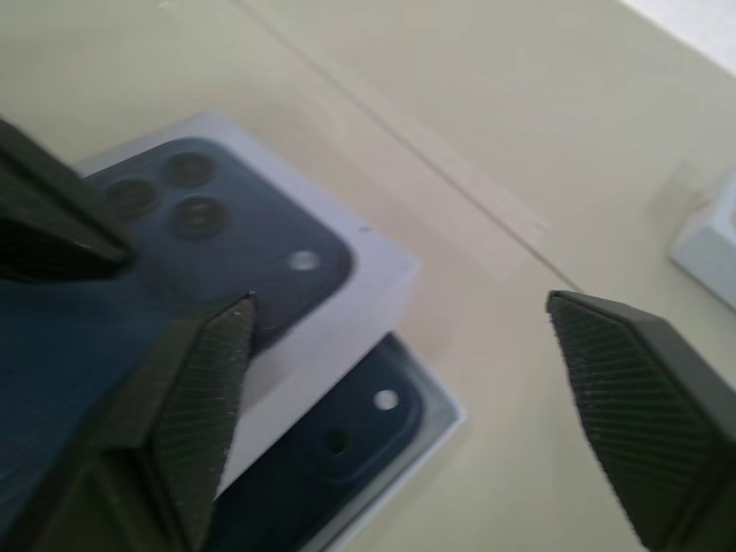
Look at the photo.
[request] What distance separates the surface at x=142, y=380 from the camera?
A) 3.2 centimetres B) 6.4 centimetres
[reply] B
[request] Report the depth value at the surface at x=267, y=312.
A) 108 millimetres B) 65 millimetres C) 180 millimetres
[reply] A
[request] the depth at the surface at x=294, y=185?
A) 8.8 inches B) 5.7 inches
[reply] B
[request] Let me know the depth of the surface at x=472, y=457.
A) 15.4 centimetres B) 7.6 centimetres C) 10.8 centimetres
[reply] A
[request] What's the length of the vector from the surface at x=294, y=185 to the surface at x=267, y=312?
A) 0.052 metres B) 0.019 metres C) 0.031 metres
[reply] A
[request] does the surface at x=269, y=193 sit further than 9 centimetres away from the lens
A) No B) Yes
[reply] B
